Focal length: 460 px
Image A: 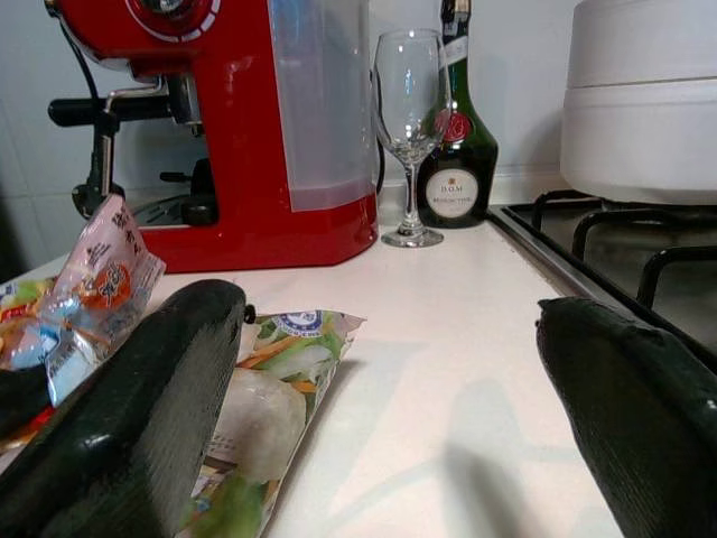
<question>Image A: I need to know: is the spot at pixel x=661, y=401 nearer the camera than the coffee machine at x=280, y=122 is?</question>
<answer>Yes.</answer>
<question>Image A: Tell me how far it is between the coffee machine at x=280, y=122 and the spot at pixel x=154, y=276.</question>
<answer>Around 0.163 meters.</answer>
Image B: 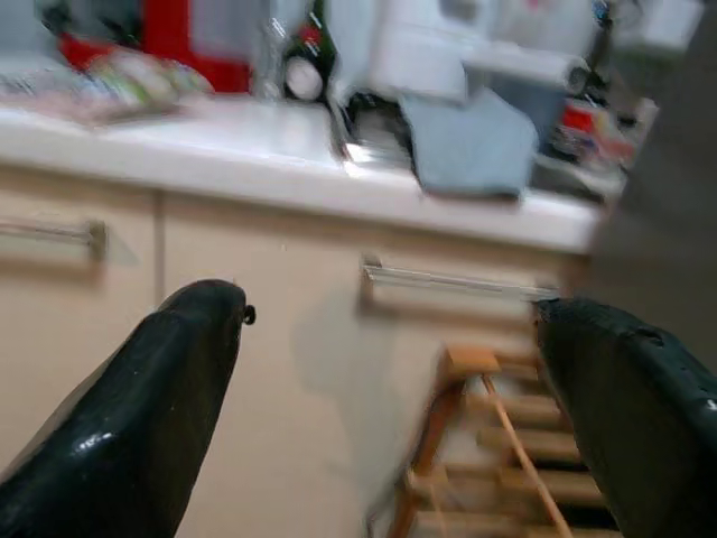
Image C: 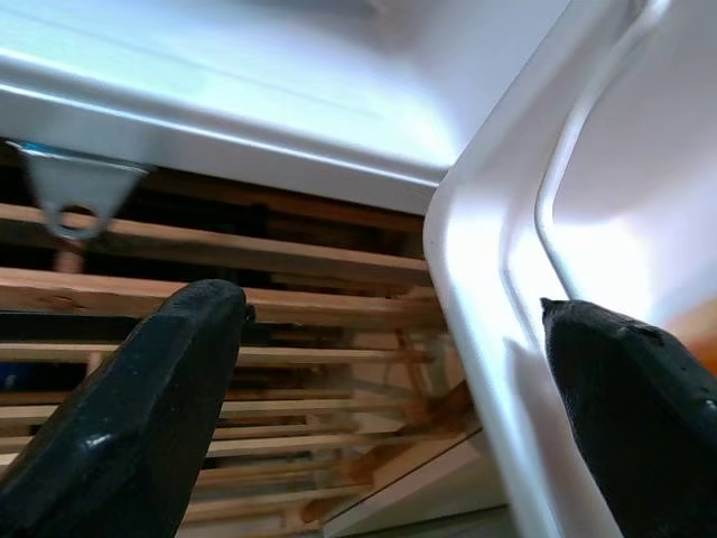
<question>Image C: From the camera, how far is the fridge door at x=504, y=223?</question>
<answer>Around 0.141 meters.</answer>
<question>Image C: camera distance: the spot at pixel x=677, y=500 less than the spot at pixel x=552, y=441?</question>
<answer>Yes.</answer>
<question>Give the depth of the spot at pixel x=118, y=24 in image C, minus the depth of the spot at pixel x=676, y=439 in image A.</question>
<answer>0.133 meters.</answer>
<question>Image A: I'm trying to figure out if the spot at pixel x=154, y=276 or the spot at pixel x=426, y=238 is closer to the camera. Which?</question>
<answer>The spot at pixel x=154, y=276.</answer>
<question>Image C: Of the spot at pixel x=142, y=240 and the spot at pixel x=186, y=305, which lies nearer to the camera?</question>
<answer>The spot at pixel x=186, y=305.</answer>
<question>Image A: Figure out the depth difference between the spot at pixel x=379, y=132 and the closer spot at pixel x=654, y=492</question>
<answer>Around 0.382 meters.</answer>
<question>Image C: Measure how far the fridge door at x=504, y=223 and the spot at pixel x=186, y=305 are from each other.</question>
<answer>Around 0.100 meters.</answer>
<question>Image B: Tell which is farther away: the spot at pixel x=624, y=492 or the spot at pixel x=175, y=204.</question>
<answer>The spot at pixel x=175, y=204.</answer>
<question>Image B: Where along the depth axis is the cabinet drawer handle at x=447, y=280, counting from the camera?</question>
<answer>Around 0.429 meters.</answer>
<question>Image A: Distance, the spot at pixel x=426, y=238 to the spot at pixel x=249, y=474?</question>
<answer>Around 0.355 meters.</answer>
